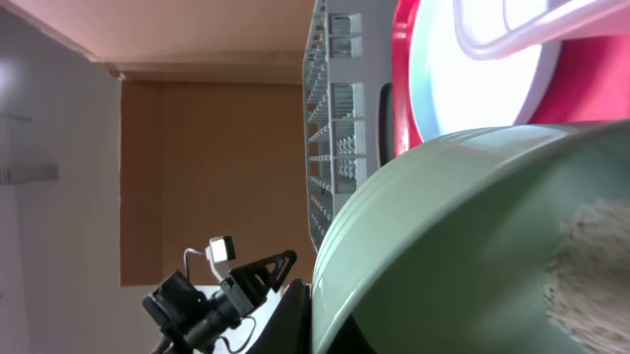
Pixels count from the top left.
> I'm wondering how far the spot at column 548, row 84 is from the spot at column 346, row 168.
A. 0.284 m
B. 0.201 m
A
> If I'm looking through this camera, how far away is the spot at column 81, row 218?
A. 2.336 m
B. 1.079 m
A
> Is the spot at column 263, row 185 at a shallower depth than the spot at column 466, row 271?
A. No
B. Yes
A
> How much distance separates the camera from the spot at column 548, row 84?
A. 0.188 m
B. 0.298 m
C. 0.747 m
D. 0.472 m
A
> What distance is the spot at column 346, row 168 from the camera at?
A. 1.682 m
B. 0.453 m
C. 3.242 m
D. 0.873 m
B
